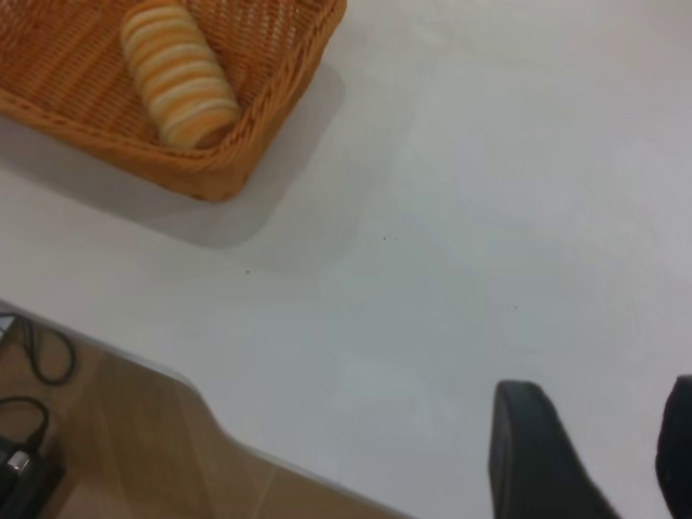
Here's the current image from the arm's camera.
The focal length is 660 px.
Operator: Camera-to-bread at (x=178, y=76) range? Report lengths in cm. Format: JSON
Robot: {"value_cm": 47.5}
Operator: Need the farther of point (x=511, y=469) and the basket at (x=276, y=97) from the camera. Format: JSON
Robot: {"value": "basket at (x=276, y=97)"}
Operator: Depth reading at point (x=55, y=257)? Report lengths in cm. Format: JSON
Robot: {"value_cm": 46.6}
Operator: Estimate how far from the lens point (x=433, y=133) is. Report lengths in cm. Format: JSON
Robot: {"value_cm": 53.6}
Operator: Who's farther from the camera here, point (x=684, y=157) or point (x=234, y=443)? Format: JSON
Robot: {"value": "point (x=684, y=157)"}
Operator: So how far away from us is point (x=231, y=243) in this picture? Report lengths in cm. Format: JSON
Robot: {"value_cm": 47.8}
